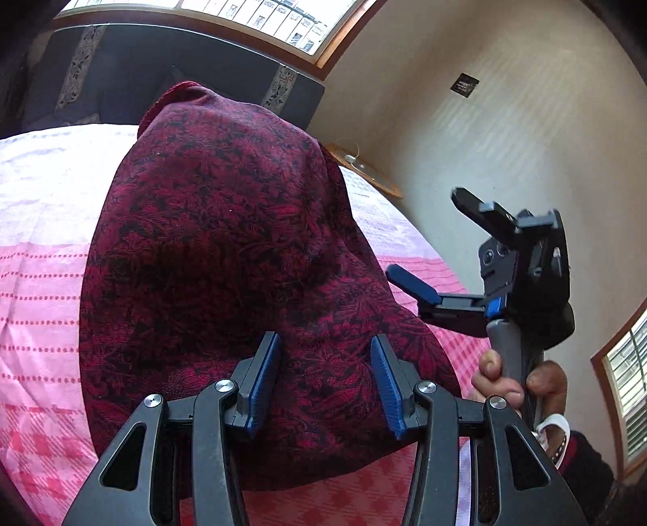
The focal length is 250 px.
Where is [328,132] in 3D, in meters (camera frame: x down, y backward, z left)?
(-0.943, -1.482, -0.030)

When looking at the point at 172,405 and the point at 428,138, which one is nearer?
the point at 172,405

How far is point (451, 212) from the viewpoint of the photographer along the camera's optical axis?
1.352m

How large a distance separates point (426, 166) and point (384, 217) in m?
1.174

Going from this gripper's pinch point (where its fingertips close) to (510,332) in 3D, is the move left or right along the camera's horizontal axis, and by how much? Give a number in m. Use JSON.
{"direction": "right", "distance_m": 0.149}

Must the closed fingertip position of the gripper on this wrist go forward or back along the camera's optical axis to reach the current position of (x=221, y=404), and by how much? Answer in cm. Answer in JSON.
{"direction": "back", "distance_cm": 6.1}

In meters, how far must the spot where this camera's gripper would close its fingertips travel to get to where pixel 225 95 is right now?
1.145

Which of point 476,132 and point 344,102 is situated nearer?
point 476,132

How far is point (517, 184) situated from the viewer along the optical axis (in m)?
1.025

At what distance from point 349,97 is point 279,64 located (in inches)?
25.00

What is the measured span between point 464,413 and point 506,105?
1.764m

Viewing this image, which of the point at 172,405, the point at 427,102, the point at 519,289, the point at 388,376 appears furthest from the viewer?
the point at 427,102

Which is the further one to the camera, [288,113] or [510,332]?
[288,113]

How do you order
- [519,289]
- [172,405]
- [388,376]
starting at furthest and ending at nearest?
1. [519,289]
2. [388,376]
3. [172,405]

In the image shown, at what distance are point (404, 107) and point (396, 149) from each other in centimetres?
34.7

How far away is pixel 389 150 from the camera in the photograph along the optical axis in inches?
62.74

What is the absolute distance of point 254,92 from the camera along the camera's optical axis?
2.907ft

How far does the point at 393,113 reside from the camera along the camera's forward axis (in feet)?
4.984

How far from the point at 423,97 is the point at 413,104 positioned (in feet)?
0.326

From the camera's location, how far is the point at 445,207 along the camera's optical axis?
4.512 feet

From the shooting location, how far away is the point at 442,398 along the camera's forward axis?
7.0cm

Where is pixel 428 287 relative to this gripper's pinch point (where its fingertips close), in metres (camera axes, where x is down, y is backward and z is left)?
(-0.021, -0.097, -0.102)

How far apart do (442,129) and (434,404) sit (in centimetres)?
174.5

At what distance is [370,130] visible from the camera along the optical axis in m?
1.622

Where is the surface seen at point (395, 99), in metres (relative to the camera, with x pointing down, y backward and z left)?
(-1.285, -1.465, -0.529)

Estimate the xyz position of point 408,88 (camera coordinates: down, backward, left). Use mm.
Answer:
(-1368, -1397, -629)

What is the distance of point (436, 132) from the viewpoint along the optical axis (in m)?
1.333
